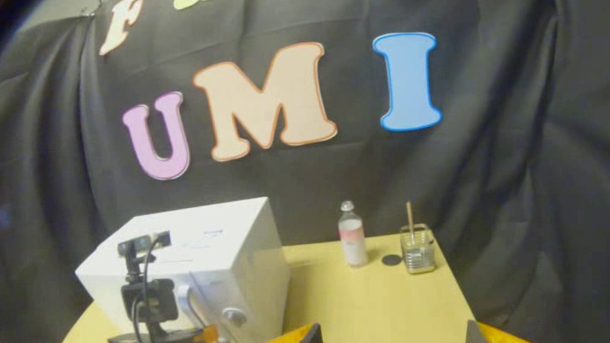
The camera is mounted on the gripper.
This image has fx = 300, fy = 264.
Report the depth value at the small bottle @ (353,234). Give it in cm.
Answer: 70.0 cm
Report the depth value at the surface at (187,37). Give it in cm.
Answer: 73.3 cm
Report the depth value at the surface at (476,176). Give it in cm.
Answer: 72.0 cm
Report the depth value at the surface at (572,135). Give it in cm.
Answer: 50.1 cm
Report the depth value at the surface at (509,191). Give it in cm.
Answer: 72.1 cm
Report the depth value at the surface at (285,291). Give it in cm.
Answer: 64.2 cm
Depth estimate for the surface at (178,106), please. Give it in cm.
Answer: 80.0 cm
